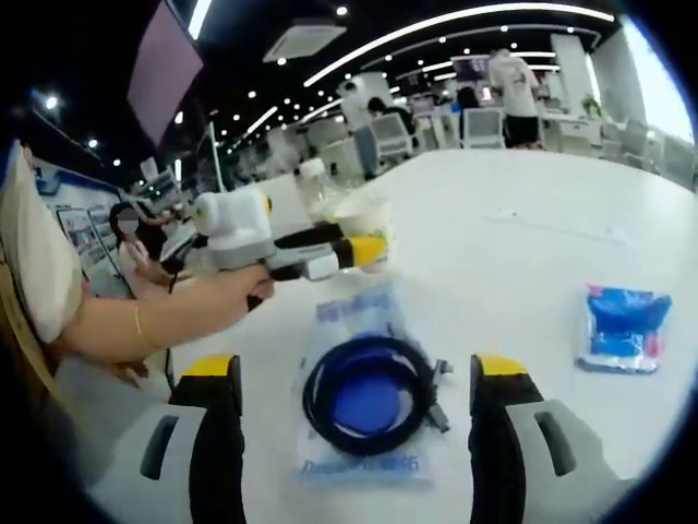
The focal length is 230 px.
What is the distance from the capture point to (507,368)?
70 millimetres

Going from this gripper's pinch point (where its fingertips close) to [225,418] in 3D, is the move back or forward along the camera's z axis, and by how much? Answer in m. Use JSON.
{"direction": "back", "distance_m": 0.068}

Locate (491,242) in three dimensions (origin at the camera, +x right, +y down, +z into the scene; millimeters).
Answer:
(203, -22, 299)

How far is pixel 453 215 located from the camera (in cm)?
40.1

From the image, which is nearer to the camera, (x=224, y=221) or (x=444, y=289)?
(x=224, y=221)

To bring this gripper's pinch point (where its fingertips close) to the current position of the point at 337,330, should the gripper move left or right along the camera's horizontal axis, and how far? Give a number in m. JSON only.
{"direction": "left", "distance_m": 0.030}

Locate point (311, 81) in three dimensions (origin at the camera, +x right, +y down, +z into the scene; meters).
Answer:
(-0.941, -3.922, 3.999)

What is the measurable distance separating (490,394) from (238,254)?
20.5cm

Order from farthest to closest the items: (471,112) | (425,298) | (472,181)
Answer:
(471,112) → (472,181) → (425,298)

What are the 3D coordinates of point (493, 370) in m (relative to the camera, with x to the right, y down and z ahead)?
(0.055, 0.044, 0.071)

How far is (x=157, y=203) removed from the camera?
3175 mm

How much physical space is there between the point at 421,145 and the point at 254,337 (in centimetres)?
333.4

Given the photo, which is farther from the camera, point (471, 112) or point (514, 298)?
point (471, 112)

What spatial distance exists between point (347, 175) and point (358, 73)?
2.731 metres

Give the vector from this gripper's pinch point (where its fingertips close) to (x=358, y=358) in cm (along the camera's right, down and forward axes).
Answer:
(-0.7, 3.6, 6.9)

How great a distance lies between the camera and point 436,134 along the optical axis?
3.076m

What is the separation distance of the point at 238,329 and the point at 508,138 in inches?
105.29

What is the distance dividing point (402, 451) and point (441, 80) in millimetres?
6433

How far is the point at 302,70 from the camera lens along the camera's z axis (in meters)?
3.468

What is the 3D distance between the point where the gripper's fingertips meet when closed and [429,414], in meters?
0.078

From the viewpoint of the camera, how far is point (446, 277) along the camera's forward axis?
276 mm

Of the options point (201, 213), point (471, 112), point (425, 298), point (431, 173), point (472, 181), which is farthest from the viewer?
point (471, 112)

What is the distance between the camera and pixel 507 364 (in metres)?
0.073

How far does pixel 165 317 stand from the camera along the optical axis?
0.162 metres

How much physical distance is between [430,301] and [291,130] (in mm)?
5743

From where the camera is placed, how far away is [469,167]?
61.3 centimetres

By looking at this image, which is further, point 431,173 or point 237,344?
point 431,173
